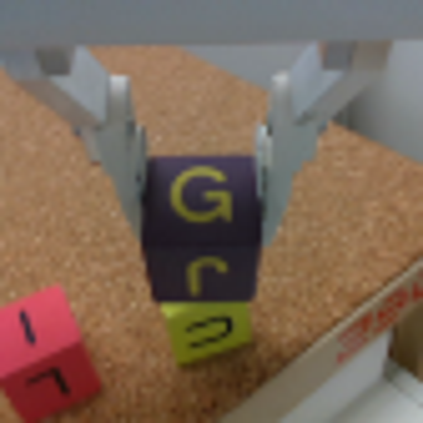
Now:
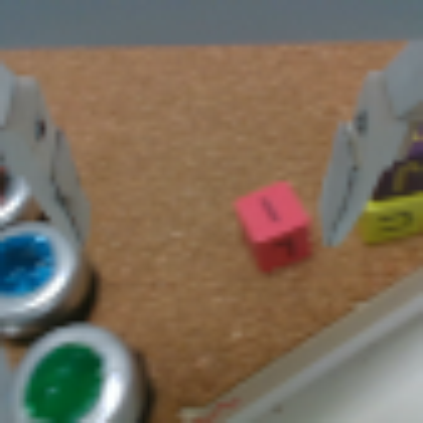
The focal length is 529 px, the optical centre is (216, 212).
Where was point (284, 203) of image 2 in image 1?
[50, 316]
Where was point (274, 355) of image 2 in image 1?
out of view
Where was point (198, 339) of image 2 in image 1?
out of view
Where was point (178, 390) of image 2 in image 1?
out of view
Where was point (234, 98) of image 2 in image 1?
[36, 191]
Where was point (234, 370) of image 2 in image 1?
out of view
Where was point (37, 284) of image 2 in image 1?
out of view
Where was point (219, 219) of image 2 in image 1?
out of view
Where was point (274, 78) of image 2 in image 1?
[89, 166]
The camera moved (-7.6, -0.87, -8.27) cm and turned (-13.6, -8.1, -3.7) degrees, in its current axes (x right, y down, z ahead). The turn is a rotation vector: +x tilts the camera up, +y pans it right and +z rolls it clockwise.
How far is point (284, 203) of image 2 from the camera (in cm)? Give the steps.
In image 1: (50, 316)
Lens distortion: small
Corrected for the turn = (50, 316) rotated by (13.6, 8.1, 3.7) degrees = (129, 180)
Shift in x = 129 - 284 = -155 px
Pixels from centre = 129 - 216 = -87 px
Depth = (focal length * move right - pixels from centre * move ahead) / shift = (529 * (-7.6) - (-87) * (-8.27)) / (-155) = (-4020.4 - 719.49) / (-155) = -4739.89 / (-155) = 30.6 cm
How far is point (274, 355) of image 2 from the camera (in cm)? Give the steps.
In image 1: out of view, so can't triangulate
Depth ≈ 29.6 cm
